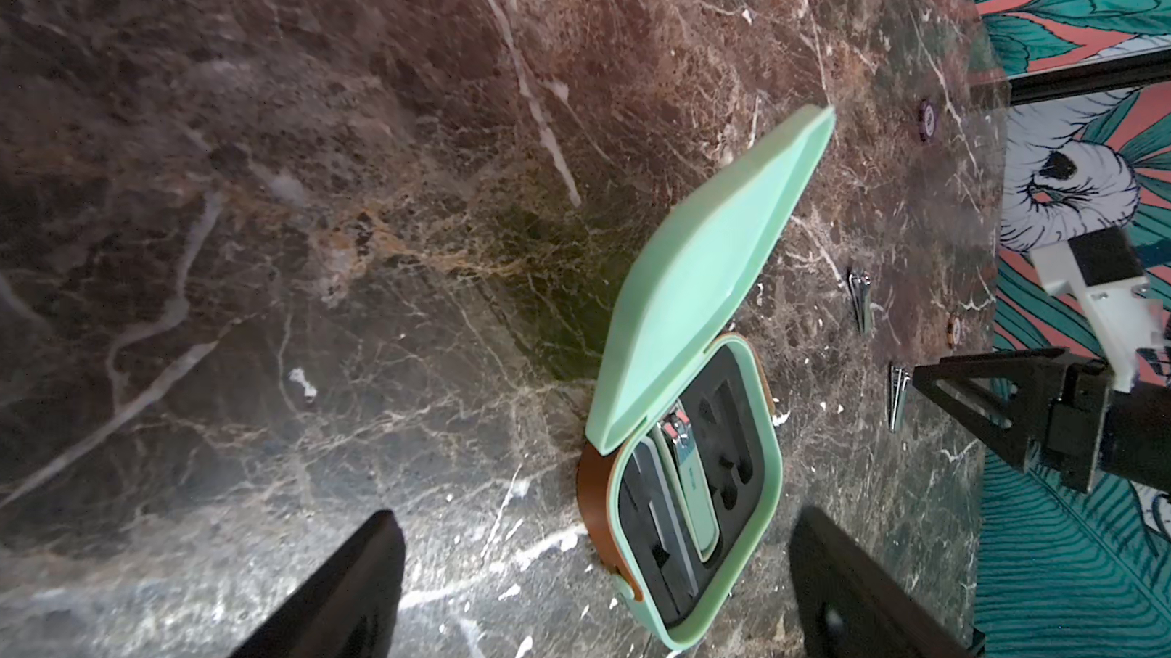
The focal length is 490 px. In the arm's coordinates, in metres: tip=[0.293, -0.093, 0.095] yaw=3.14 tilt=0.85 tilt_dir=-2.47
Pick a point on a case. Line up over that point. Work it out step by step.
Case: pixel (627, 485)
Where the gripper would land: (426, 432)
Gap right in the image ≈ 0.073 m
Gap up in the image ≈ -0.030 m
Image right, in the arm's axes = (cos(yaw), sin(yaw)) = (cos(3.14), sin(3.14)) = (-1.000, 0.002)
Image up, in the arm's axes = (-sin(yaw), cos(yaw)) = (-0.002, -1.000)
Move = gap right * image right + gap up * image up = 0.073 * (-1.000, 0.002) + (-0.030) * (-0.002, -1.000) = (-0.073, 0.030) m
Target = tip + move = (0.293, -0.093) + (-0.073, 0.030) = (0.220, -0.063) m
Length of the move = sqrt((-0.073)^2 + 0.030^2) = 0.079 m
Lined up already (within 0.02 m)? 0.079 >= 0.02, so no
